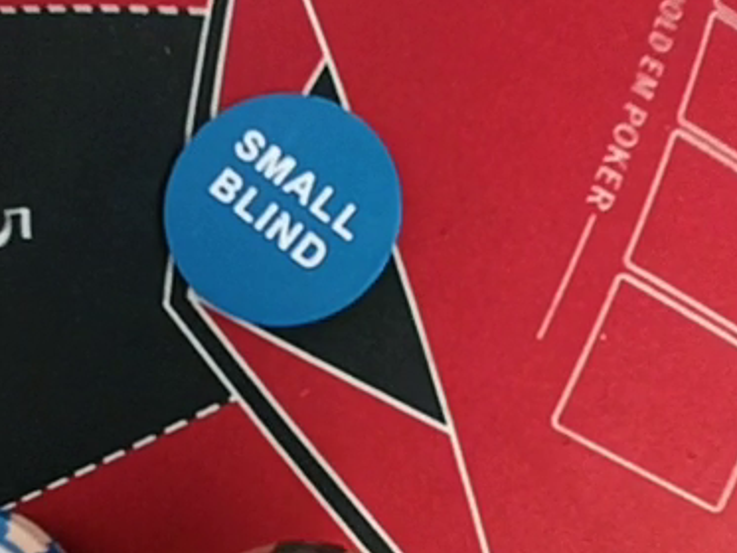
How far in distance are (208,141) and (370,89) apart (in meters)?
0.036

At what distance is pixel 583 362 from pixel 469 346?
0.080 feet

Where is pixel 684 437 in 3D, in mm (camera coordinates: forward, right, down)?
(129, 68, 33)

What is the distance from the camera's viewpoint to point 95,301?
5.25 inches

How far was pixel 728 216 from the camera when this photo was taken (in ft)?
0.448

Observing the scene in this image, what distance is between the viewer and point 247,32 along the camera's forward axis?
0.143 meters

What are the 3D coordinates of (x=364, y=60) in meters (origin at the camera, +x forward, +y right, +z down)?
(0.142, 0.000, -0.048)

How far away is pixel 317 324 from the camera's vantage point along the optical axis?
0.133 m

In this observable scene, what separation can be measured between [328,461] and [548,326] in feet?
0.171

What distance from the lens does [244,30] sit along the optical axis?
0.469 ft

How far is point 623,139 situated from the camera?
0.456ft

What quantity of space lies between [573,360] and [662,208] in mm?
39

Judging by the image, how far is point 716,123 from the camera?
0.140 m

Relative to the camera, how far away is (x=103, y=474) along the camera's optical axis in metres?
0.128

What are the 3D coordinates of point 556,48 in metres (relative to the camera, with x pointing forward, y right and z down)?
(0.142, 0.043, -0.052)

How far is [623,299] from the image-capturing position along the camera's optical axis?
0.438ft

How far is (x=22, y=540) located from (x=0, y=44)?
120 mm
